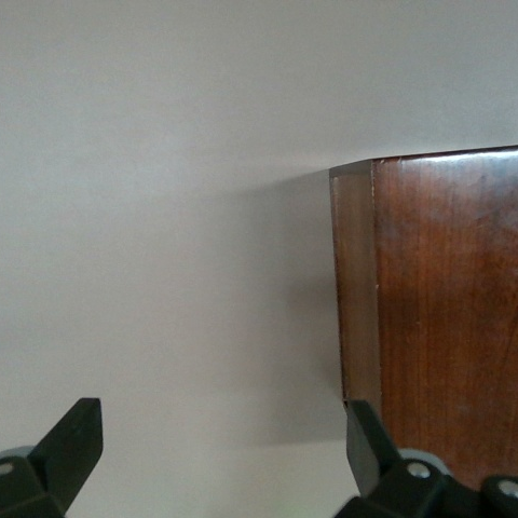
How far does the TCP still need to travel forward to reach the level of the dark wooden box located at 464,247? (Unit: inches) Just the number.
8.5

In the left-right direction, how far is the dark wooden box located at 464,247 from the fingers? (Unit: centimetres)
right 20.2

